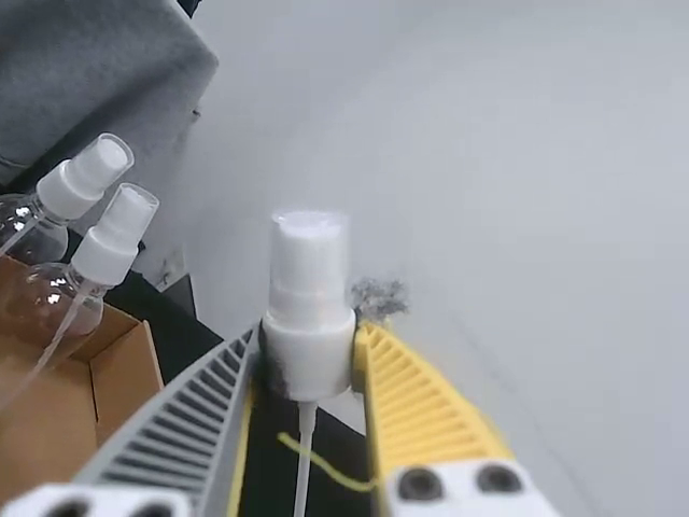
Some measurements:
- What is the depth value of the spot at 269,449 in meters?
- 0.505 meters
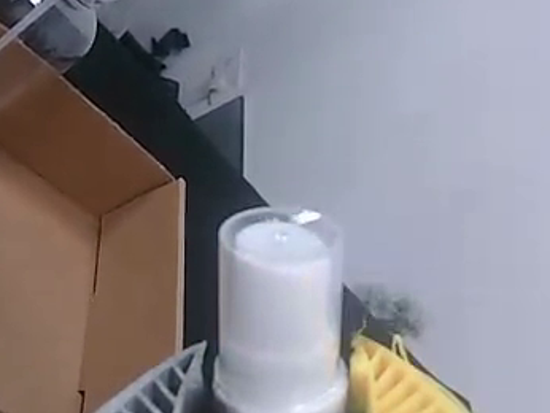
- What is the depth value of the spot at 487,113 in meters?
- 0.989 meters
